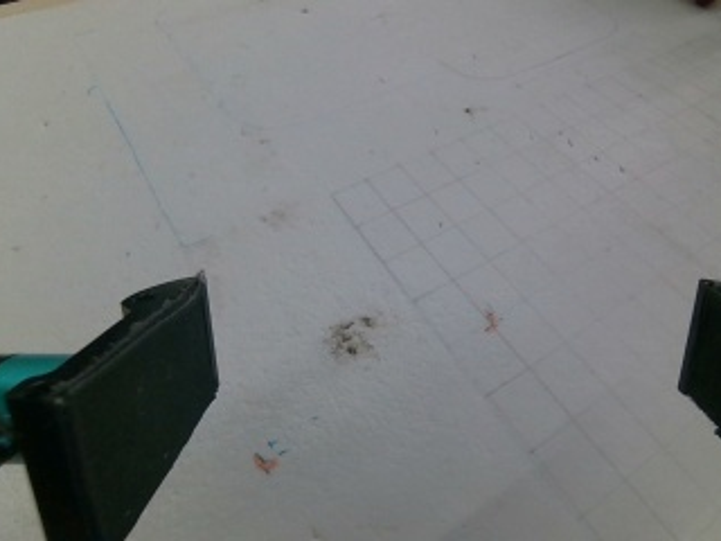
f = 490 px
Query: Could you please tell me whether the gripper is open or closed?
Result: Open
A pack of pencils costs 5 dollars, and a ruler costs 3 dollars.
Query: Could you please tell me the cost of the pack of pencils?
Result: 5 dollars
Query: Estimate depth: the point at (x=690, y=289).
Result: Approx. 206 mm.
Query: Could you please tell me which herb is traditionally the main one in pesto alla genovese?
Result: Basil
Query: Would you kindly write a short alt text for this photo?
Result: A robot gripper hovers over a white surface marked with faint grid lines and a few smudges.
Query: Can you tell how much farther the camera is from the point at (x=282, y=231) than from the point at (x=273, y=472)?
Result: Approx. 68 mm.
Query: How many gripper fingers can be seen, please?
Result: Two
